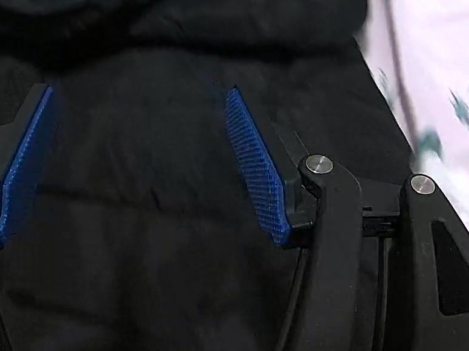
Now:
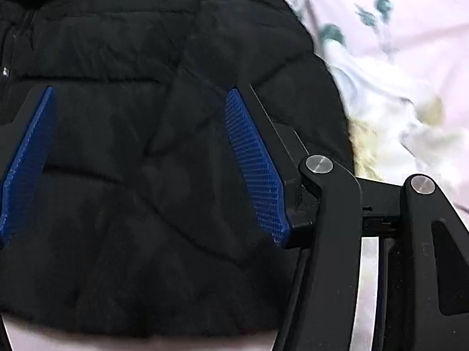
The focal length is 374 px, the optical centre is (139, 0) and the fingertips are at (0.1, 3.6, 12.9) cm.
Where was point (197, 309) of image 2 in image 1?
out of view
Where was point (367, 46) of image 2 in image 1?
[461, 151]
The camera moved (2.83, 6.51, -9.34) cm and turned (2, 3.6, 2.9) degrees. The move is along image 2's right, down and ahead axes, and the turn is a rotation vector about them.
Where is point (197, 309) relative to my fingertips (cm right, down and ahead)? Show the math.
Same point in image 1: out of view, so can't triangulate
Depth ~ 14.6 cm
Right of the camera ~ 3.1 cm
Down from the camera ~ 16.5 cm
From the fingertips = (right, down, depth) - fingertips = (3.1, 16.5, 14.6) - (0.1, 3.6, 12.9) = (3.0, 12.9, 1.7) cm
Between the fingers? no
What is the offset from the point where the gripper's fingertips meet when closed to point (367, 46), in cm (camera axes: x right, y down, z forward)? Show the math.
Same point in image 1: (461, 151)
Lens distortion: too large to triangulate
Depth ~ 28.0 cm
Right of the camera ~ 19.8 cm
Down from the camera ~ 4.0 cm
From the fingertips = (right, down, depth) - fingertips = (19.8, 4.0, 28.0) - (0.1, 3.6, 12.9) = (19.7, 0.4, 15.1) cm
Between the fingers? no
